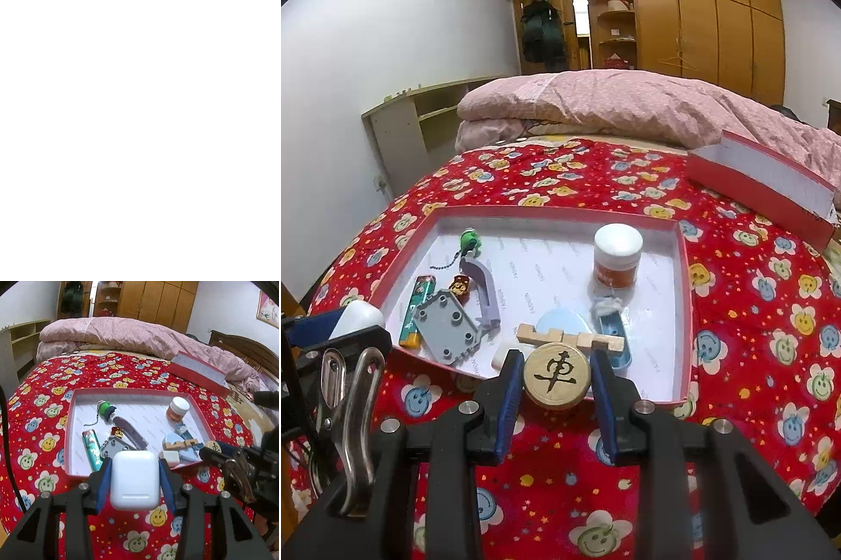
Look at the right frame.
Guess how far the pale blue oval disc seen at (559, 321) is from the lens. Tell me briefly.
Answer:
Roughly 203 mm.
How much distance separates the camera from the surface at (596, 427)? Answer in a sentence.
Answer:
The camera is 165 mm from the surface at (596, 427).
the dark carved character seen at (556, 375) vs the rumpled pink quilt seen at (645, 103), which is further away
Tell me briefly.
Answer:
the rumpled pink quilt
